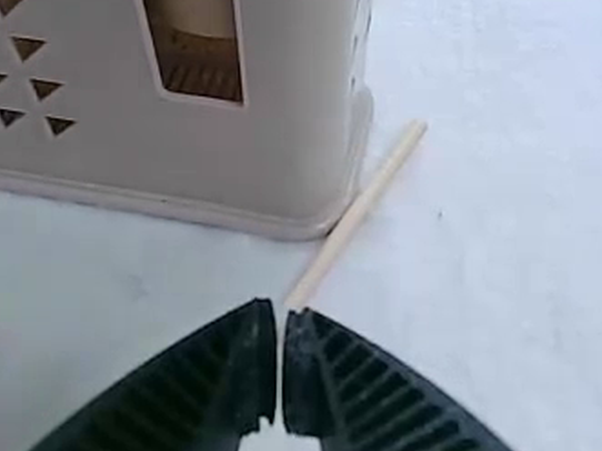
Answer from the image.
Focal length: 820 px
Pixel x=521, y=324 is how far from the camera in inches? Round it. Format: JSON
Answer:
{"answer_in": 9}
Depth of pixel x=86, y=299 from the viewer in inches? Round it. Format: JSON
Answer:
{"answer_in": 10}
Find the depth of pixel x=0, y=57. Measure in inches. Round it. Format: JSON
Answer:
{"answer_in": 8}
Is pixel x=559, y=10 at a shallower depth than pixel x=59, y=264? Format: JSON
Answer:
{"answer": false}
